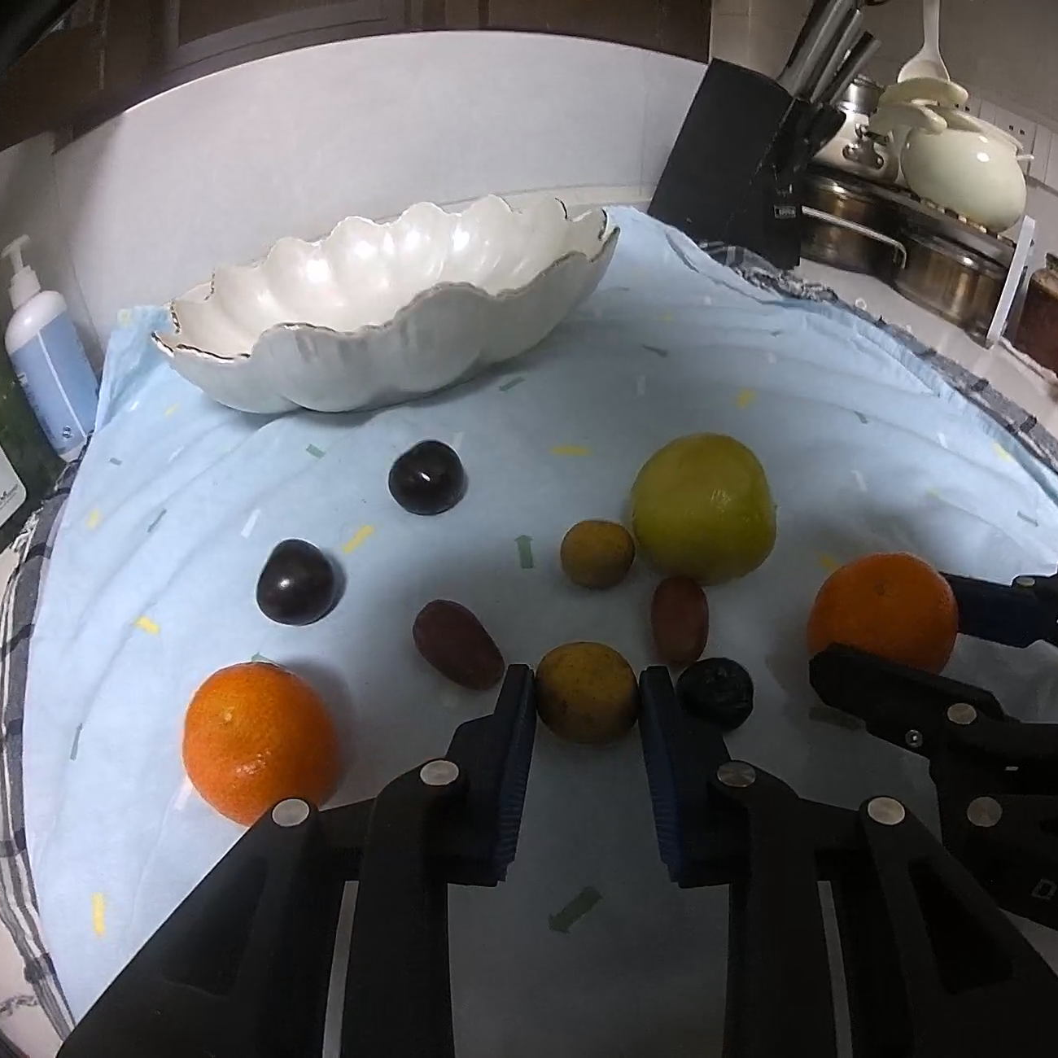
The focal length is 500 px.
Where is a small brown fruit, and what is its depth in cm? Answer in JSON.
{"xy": [597, 554], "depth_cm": 15.5}
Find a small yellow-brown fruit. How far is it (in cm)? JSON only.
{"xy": [588, 697], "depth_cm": 11.3}
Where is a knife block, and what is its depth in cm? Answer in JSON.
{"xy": [745, 155], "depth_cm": 35.0}
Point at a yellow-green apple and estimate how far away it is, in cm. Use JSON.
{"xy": [704, 509], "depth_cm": 14.0}
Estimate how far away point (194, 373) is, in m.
0.164
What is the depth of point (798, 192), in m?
0.391
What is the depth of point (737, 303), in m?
0.343
